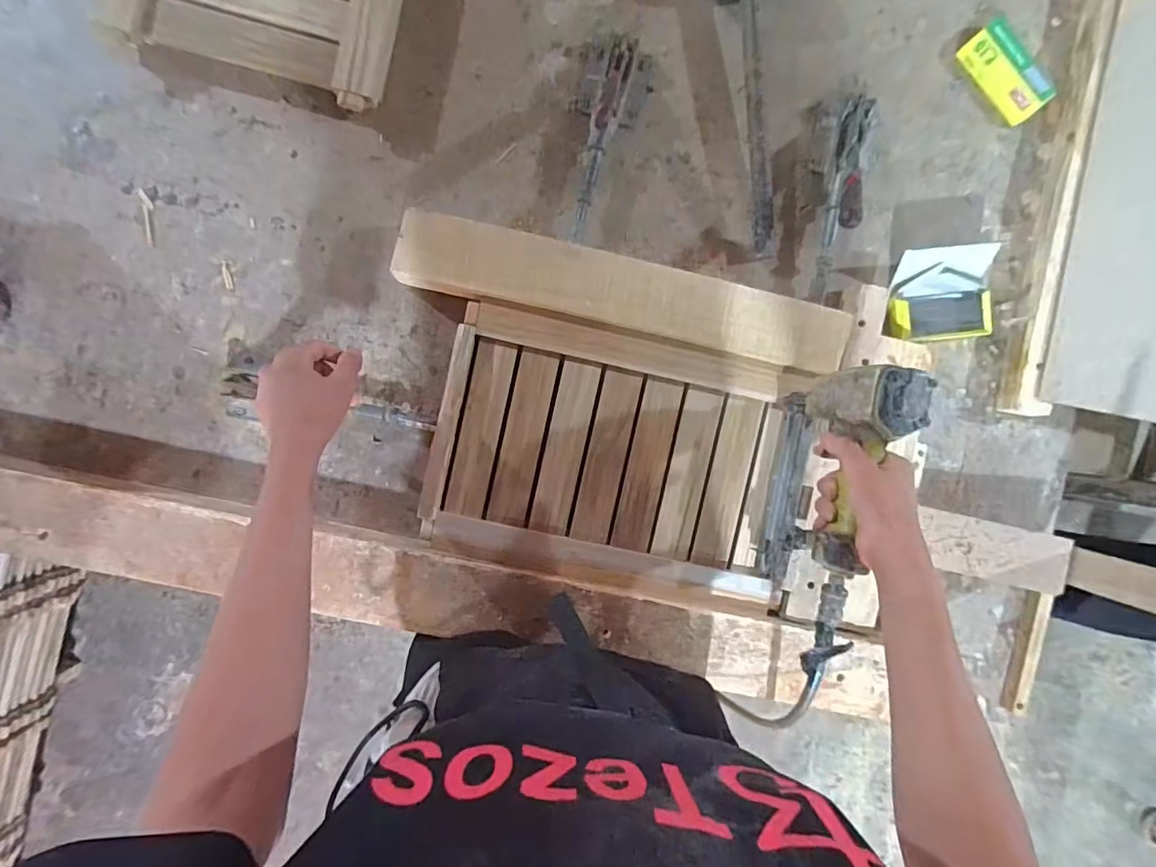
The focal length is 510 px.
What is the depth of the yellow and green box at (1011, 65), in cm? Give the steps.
Edges: (975, 31), (1038, 110)
Actual size ≈ 12.8 cm
Size in the image = √((1038 − 975)² + (110 − 31)²) = 101 px
Depth = focal length × actual size ÷ size in the image = 510 × 12.8 ÷ 101 = 64.6 cm
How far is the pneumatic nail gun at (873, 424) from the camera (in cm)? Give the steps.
Edges: (923, 370), (815, 647)
Actual size ≈ 30.6 cm
Size in the image = √((923 − 815)² + (647 − 370)²) = 297 px
Depth = focal length × actual size ÷ size in the image = 510 × 30.6 ÷ 297 = 52.5 cm
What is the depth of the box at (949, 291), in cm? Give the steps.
Edges: (888, 294), (991, 294)
Actual size ≈ 13.0 cm
Size in the image = 991 − 888 = 103 px
Depth = focal length × actual size ÷ size in the image = 510 × 13.0 ÷ 103 = 64.4 cm
